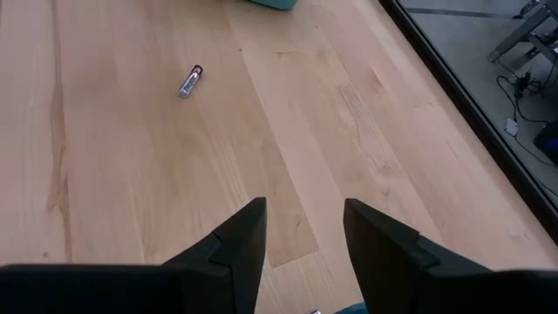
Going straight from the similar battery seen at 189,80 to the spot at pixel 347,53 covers 235 mm.
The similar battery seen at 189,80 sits 302 mm from the camera.
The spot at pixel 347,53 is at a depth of 412 mm.
